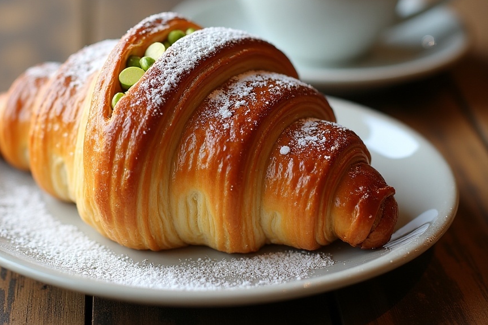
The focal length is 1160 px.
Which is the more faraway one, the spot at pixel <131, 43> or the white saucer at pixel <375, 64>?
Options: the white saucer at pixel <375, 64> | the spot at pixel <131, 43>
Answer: the white saucer at pixel <375, 64>
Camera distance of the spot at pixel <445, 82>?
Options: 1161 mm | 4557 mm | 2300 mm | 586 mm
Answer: 586 mm
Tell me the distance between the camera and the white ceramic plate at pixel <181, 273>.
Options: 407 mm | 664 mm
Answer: 407 mm
